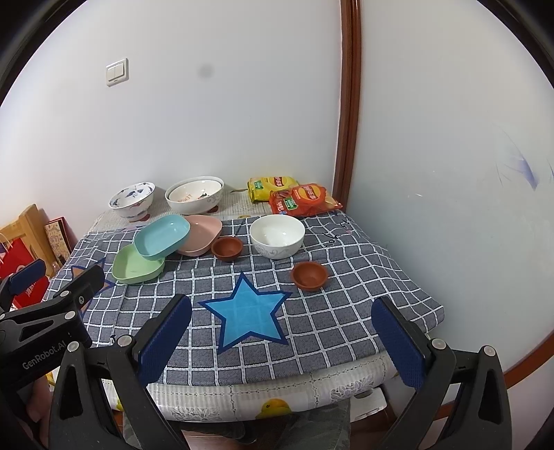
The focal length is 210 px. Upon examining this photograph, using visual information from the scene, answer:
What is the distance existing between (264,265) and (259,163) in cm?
44.2

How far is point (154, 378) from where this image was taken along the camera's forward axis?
0.062 meters

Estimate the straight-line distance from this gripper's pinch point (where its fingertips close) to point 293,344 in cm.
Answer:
22.9

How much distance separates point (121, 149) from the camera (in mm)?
562

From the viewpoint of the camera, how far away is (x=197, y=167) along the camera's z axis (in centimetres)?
68.9

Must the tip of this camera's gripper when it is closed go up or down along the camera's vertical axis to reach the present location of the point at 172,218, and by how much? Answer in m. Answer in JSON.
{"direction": "up", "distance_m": 0.083}

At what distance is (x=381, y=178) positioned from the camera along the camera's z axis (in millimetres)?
596

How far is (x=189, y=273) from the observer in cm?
41.7

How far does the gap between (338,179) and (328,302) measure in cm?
57.2

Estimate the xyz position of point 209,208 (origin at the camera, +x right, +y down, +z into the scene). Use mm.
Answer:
(-217, -82, 614)

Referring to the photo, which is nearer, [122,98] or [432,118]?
[432,118]

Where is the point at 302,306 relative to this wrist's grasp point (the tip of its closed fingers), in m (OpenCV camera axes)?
(0.038, 0.092, 0.245)

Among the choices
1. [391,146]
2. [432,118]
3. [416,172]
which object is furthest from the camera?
[391,146]

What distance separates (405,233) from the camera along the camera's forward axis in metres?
0.522

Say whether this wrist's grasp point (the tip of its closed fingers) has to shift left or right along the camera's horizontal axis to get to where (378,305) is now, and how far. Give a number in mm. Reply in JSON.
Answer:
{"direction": "right", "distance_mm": 50}

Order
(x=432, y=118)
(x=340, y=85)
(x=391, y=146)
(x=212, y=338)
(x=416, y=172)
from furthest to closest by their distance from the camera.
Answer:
1. (x=340, y=85)
2. (x=391, y=146)
3. (x=416, y=172)
4. (x=432, y=118)
5. (x=212, y=338)

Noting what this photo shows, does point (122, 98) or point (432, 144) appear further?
point (122, 98)

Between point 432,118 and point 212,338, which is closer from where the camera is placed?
point 212,338

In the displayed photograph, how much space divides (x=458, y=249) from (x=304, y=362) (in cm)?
39.0

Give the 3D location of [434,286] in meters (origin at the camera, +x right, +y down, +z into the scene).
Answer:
(0.378, 0.125, 0.419)

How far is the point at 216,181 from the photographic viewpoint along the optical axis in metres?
0.686

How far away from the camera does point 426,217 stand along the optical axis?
0.437m

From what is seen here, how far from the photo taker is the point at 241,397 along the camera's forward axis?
0.795 feet

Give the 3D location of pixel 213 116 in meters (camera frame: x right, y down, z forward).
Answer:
(-0.226, -0.396, 0.601)

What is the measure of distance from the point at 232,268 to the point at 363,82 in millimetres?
708

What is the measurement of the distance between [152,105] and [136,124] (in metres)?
0.085

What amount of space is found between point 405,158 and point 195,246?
1.941 ft
